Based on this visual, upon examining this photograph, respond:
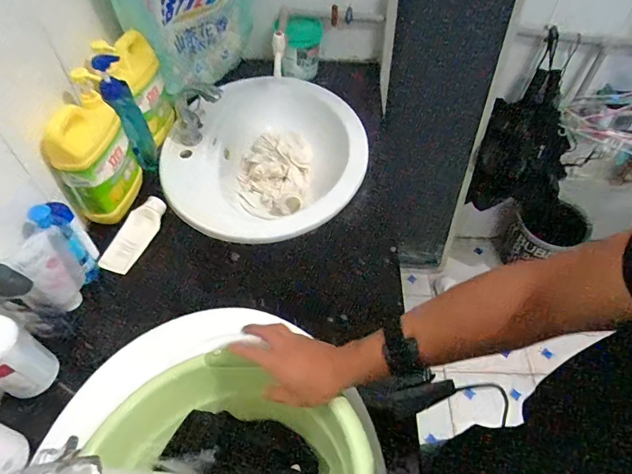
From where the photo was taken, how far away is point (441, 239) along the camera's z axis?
1619 millimetres

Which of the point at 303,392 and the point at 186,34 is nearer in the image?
the point at 303,392

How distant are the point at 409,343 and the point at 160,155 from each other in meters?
0.68

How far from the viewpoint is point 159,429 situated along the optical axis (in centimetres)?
56.9

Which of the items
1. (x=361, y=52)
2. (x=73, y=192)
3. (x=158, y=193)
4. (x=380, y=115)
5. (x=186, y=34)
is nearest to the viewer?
(x=73, y=192)

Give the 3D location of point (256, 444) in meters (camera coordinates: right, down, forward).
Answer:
(-0.083, 0.291, 0.580)

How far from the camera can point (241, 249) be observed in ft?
2.53

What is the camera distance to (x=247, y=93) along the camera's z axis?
101.7 centimetres

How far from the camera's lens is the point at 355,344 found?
48.2cm

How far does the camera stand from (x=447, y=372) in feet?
1.49

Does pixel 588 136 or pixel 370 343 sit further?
pixel 588 136

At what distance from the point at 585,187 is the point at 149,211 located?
4.552 feet

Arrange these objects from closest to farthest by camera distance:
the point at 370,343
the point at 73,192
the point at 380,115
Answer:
the point at 370,343, the point at 73,192, the point at 380,115

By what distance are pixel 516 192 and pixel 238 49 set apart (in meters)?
1.03

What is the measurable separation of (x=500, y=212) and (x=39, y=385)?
146.3 centimetres

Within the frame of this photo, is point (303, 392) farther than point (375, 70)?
No

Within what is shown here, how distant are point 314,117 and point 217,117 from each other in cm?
24.2

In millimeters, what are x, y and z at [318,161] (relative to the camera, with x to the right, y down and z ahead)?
(7, -192, 1056)

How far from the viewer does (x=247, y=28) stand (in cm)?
109.5

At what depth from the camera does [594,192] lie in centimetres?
142.0

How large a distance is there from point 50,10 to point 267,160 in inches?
19.58

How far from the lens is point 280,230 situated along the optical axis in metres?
0.79

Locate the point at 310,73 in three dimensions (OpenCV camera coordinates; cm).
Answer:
(-1.5, -43.2, 109.3)
